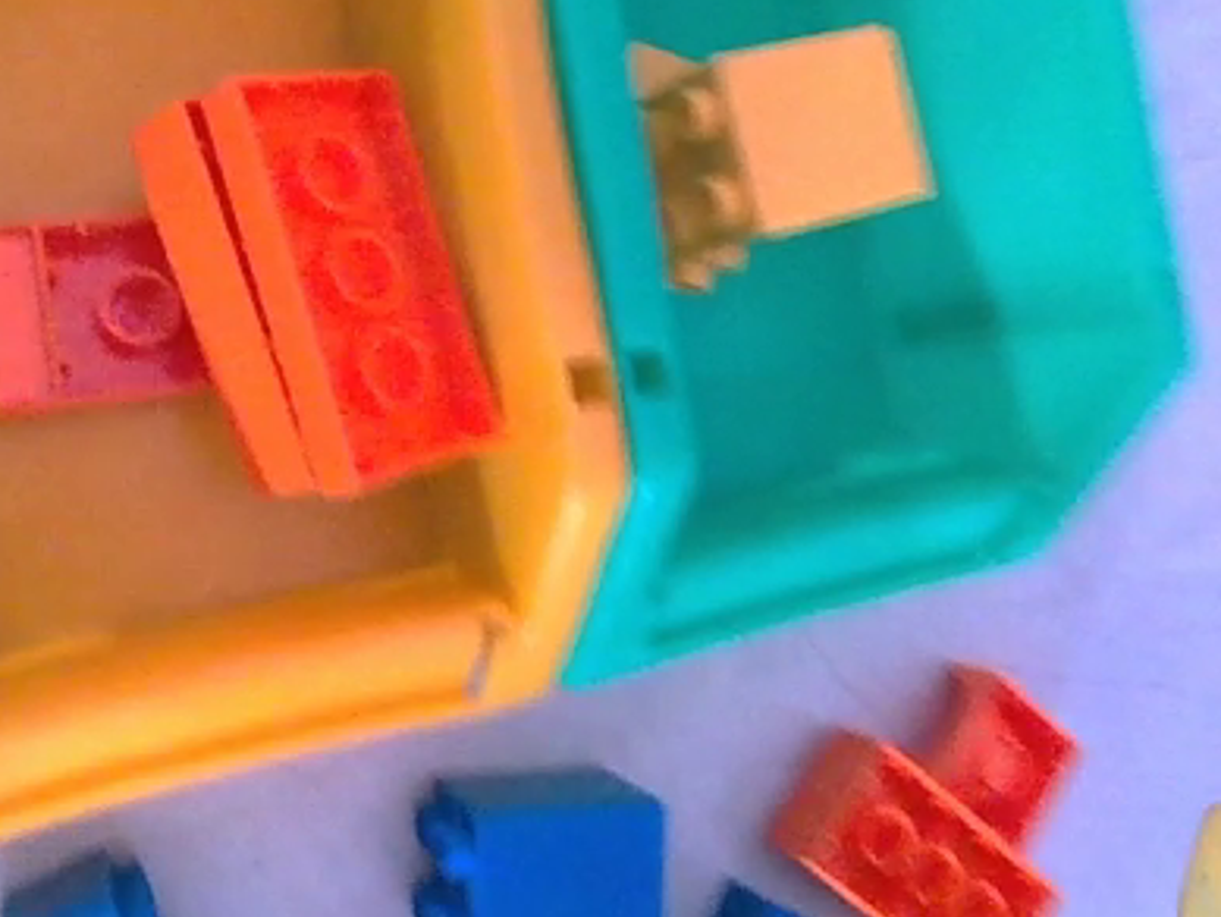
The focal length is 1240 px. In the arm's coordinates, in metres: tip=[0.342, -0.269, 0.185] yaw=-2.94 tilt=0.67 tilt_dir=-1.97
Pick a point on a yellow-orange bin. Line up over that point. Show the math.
Yellow-orange bin: at (45, 689)
Spot straight below the gripper: (268, 685)
Offset right in the image ≈ -0.034 m
Offset up in the image ≈ 0.001 m
Image right, in the arm's axes = (cos(yaw), sin(yaw)) = (cos(-2.94), sin(-2.94)) = (-0.980, -0.200)
Image up, in the arm's axes = (-sin(yaw), cos(yaw)) = (0.200, -0.980)
Move = offset right · image right + offset up · image up = -0.034 · (-0.980, -0.200) + 0.001 · (0.200, -0.980) = (0.034, 0.006) m
Goal = tip + move = (0.342, -0.269) + (0.034, 0.006) = (0.376, -0.263) m
Length of the move = √(0.034² + 0.006²) = 0.035 m
Lined up before the move (within 0.02 m)? 0.035 ≥ 0.02, so no
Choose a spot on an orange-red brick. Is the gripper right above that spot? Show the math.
Orange-red brick: at (340, 277)
Spot straight below the gripper: (268, 685)
Offset right in the image ≈ 0.007 m
Offset up in the image ≈ 0.064 m
Image right, in the arm's axes = (cos(yaw), sin(yaw)) = (cos(-2.94), sin(-2.94)) = (-0.980, -0.200)
Image up, in the arm's axes = (-sin(yaw), cos(yaw)) = (0.200, -0.980)
Move = offset right · image right + offset up · image up = 0.007 · (-0.980, -0.200) + 0.064 · (0.200, -0.980) = (0.006, -0.064) m
Goal = tip + move = (0.342, -0.269) + (0.006, -0.064) = (0.348, -0.333) m
Length of the move = √(0.006² + (-0.064)²) = 0.064 m
Lined up (within 0.02 m)? 0.064 ≥ 0.02, so no
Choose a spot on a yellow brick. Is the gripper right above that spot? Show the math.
Yellow brick: at (811, 133)
Spot straight below the gripper: (268, 685)
Offset right in the image ≈ 0.088 m
Offset up in the image ≈ 0.093 m
Image right, in the arm's axes = (cos(yaw), sin(yaw)) = (cos(-2.94), sin(-2.94)) = (-0.980, -0.200)
Image up, in the arm's axes = (-sin(yaw), cos(yaw)) = (0.200, -0.980)
Move = offset right · image right + offset up · image up = 0.088 · (-0.980, -0.200) + 0.093 · (0.200, -0.980) = (-0.068, -0.109) m
Goal = tip + move = (0.342, -0.269) + (-0.068, -0.109) = (0.274, -0.378) m
Length of the move = √((-0.068)² + (-0.109)²) = 0.128 m
Lined up (within 0.02 m)? 0.128 ≥ 0.02, so no
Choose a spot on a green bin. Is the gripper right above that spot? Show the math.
Green bin: at (952, 438)
Spot straight below the gripper: (268, 685)
Offset right in the image ≈ 0.159 m
Offset up in the image ≈ 0.043 m
Image right, in the arm's axes = (cos(yaw), sin(yaw)) = (cos(-2.94), sin(-2.94)) = (-0.980, -0.200)
Image up, in the arm's axes = (-sin(yaw), cos(yaw)) = (0.200, -0.980)
Move = offset right · image right + offset up · image up = 0.159 · (-0.980, -0.200) + 0.043 · (0.200, -0.980) = (-0.147, -0.074) m
Goal = tip + move = (0.342, -0.269) + (-0.147, -0.074) = (0.195, -0.343) m
Length of the move = √((-0.147)² + (-0.074)²) = 0.165 m
Lined up (within 0.02 m)? 0.165 ≥ 0.02, so no
